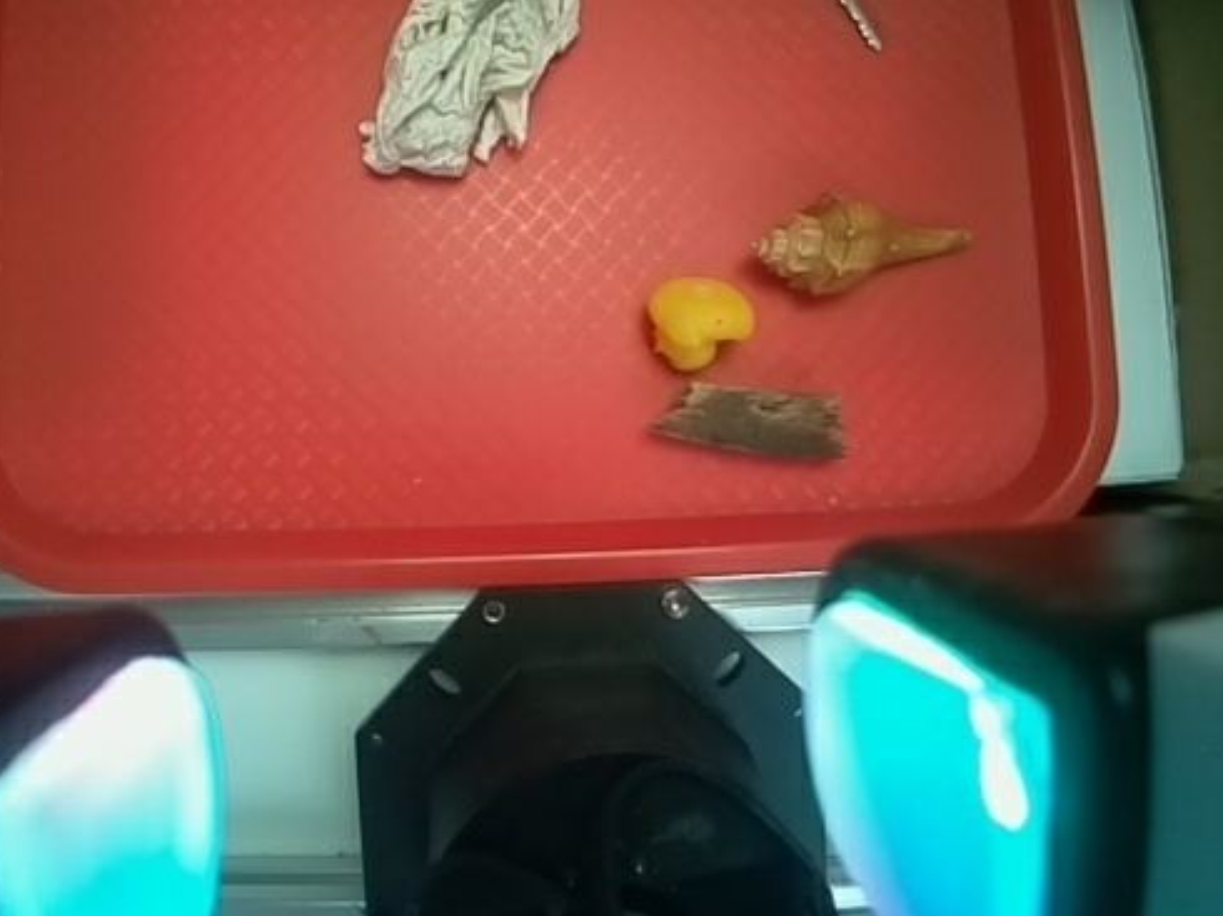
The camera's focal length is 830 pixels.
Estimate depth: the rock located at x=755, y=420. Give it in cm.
About 27.3 centimetres.
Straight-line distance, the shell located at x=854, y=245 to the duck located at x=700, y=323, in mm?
About 56 millimetres.
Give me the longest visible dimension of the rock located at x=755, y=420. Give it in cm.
About 6.2 centimetres.
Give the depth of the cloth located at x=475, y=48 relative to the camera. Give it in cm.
About 26.6 centimetres.
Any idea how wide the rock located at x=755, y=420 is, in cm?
About 2.2 centimetres.
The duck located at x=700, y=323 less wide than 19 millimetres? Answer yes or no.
No.
